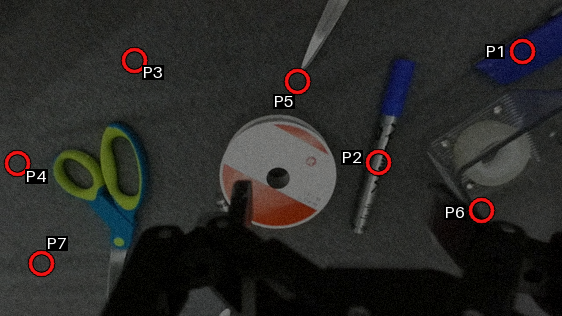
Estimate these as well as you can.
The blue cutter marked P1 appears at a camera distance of 26.4 cm.
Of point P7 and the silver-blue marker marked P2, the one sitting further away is point P7.
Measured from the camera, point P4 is 29.8 cm away.
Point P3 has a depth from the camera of 26.7 cm.
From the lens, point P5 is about 27.7 cm away.
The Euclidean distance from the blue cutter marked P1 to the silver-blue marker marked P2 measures 14.5 cm.
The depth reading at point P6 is 31.7 cm.
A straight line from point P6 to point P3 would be 34.9 cm long.
